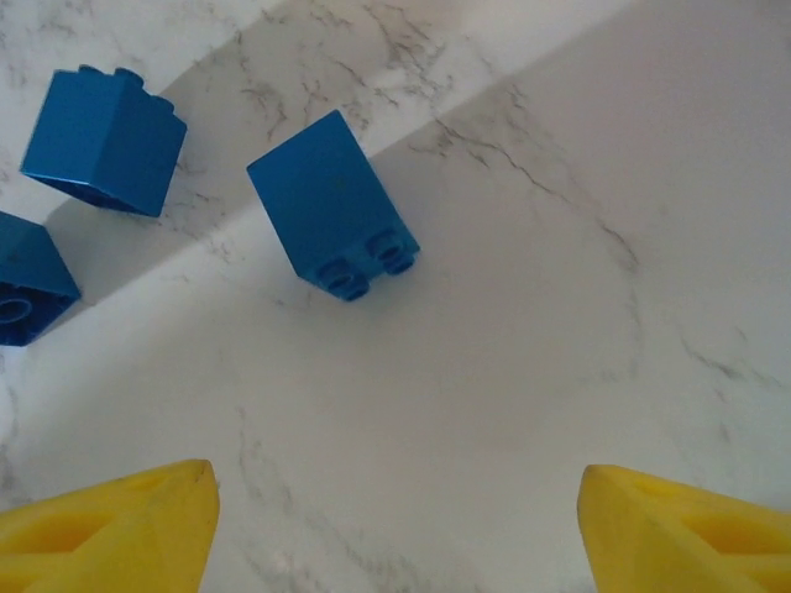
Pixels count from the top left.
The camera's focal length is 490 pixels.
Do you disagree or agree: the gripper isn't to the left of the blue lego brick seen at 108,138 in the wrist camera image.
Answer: agree
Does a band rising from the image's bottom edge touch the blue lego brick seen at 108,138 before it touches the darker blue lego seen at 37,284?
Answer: no
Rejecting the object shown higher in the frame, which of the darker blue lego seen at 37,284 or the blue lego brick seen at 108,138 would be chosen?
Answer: the darker blue lego
